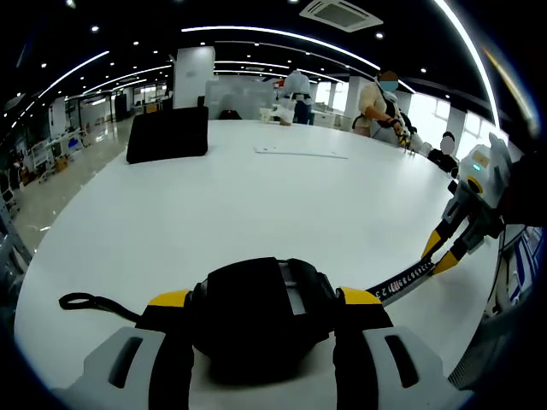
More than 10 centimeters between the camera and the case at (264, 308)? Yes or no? no
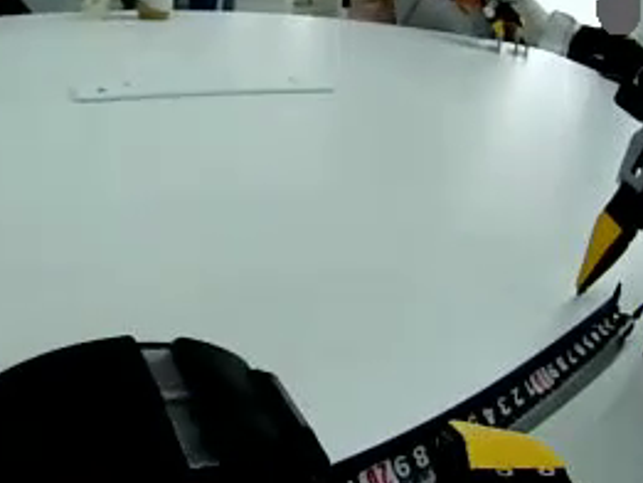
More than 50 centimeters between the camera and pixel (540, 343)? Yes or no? no
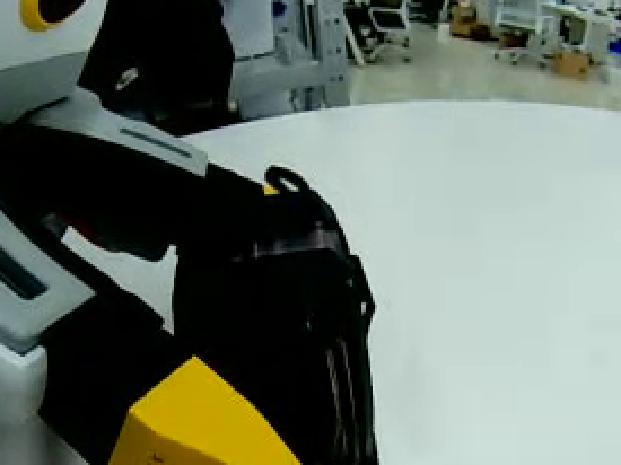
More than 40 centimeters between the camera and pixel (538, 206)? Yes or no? no
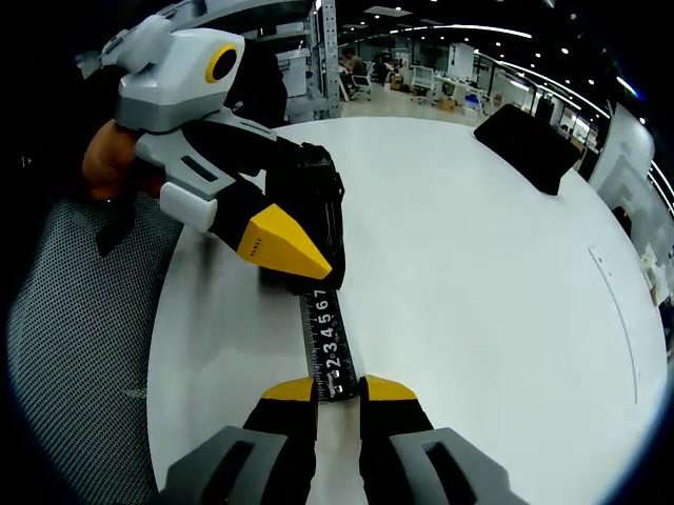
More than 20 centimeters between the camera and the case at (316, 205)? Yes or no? no
